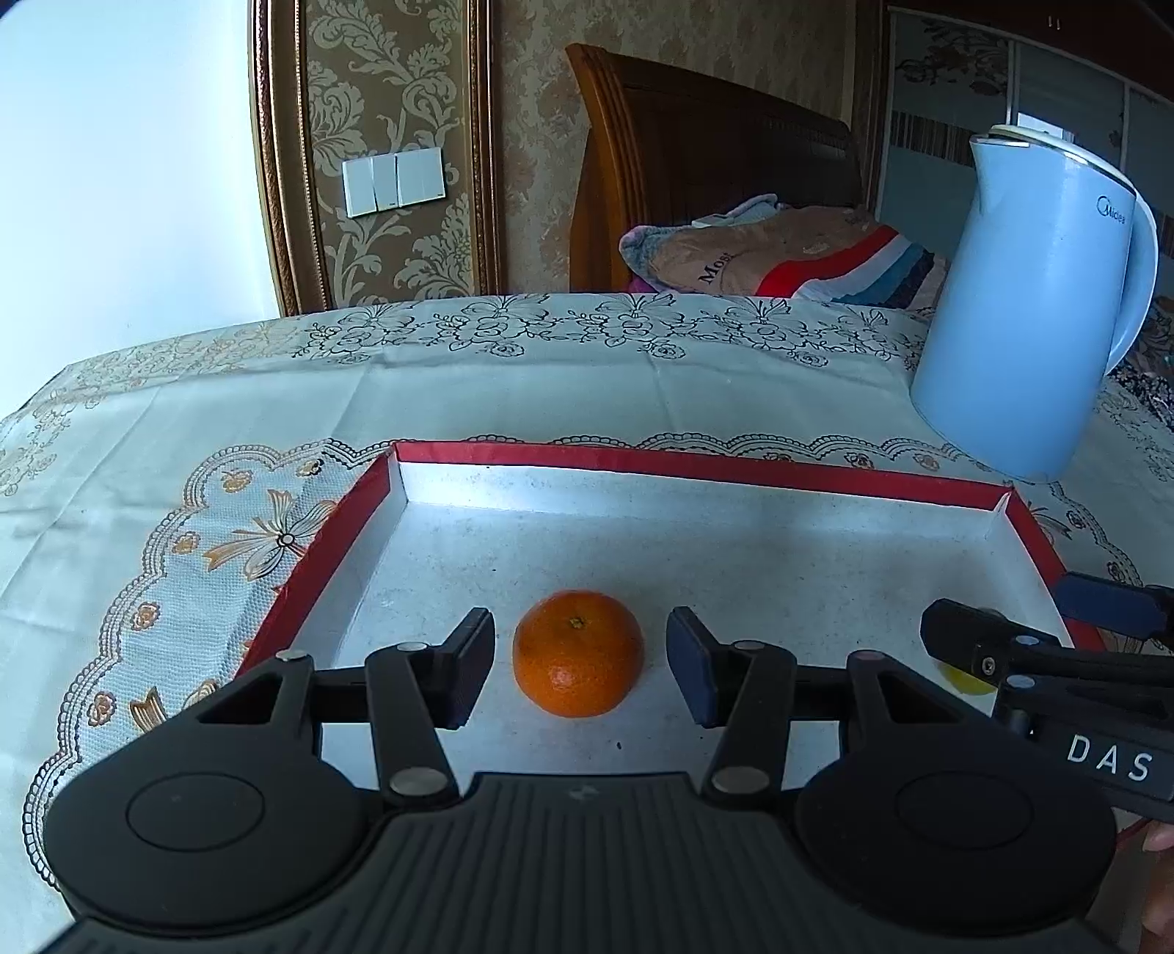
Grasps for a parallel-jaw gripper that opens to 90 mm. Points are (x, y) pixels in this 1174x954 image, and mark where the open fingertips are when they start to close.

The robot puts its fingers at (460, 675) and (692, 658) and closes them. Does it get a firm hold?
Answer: Yes

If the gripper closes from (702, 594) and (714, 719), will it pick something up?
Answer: No

